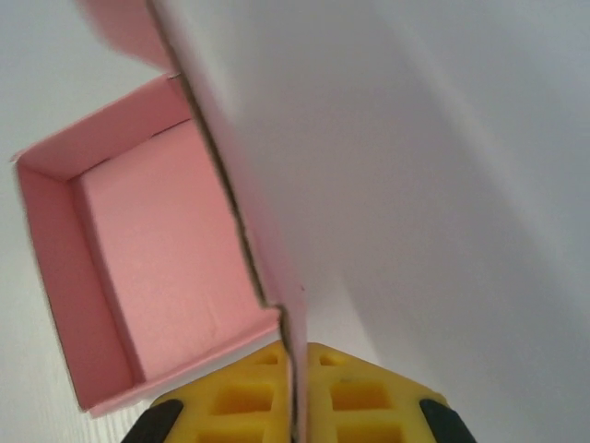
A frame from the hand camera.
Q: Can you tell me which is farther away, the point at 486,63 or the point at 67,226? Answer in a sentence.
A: When the point at 486,63 and the point at 67,226 are compared by camera distance, the farther is the point at 486,63.
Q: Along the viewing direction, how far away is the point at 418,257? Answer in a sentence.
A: The camera depth at the point at 418,257 is 22.6 cm.
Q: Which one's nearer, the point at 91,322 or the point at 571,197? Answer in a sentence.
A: Comparing the point at 91,322 and the point at 571,197, the smaller distance from the camera belongs to the point at 91,322.
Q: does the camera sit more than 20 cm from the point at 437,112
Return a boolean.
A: true
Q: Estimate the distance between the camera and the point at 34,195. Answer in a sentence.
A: The depth of the point at 34,195 is 21.8 cm.
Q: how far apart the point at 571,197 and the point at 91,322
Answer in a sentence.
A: The actual distance between the point at 571,197 and the point at 91,322 is close to 30.9 cm.
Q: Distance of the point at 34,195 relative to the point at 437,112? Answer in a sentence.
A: Measured in 3D, the distance from the point at 437,112 to the point at 34,195 is 27.3 cm.
